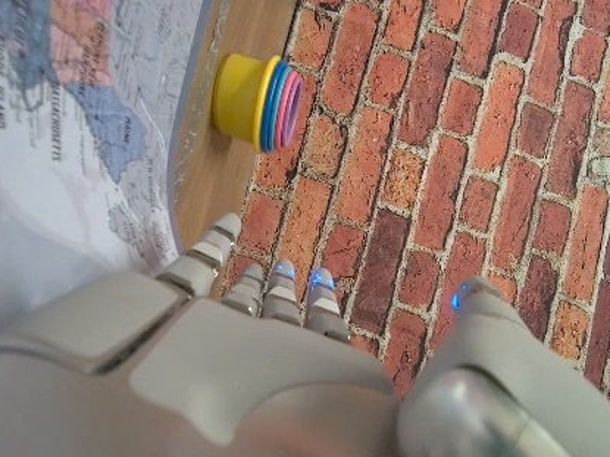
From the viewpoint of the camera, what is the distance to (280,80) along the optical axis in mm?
293

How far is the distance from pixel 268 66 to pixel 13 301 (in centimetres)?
23.6

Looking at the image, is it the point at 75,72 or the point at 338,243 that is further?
the point at 338,243

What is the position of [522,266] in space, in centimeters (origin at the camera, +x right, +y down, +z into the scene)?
(36.6, 6.0, 53.5)

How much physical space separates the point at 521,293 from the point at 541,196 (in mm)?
159

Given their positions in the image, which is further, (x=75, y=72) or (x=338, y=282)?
(x=338, y=282)

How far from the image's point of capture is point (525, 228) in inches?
21.27

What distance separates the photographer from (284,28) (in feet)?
1.708

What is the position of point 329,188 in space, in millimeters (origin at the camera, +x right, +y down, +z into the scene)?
(41, -59, 532)

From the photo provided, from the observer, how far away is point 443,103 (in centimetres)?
55.2

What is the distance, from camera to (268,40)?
1.444 feet

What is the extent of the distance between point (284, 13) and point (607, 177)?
60.4 centimetres

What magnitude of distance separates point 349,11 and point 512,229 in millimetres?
438

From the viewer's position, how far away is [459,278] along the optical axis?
1.724 feet

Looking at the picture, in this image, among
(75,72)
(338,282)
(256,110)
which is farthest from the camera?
(338,282)

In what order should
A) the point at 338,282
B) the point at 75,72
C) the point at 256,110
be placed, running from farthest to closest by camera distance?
the point at 338,282 → the point at 256,110 → the point at 75,72

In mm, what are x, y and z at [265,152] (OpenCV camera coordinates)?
(-39, -69, 326)

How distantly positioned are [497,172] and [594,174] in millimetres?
181

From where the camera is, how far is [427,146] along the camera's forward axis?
1.786 ft

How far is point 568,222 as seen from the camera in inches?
21.50

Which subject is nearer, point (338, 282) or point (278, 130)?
point (278, 130)

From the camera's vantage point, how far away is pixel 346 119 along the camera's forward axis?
543mm

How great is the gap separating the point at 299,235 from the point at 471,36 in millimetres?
435
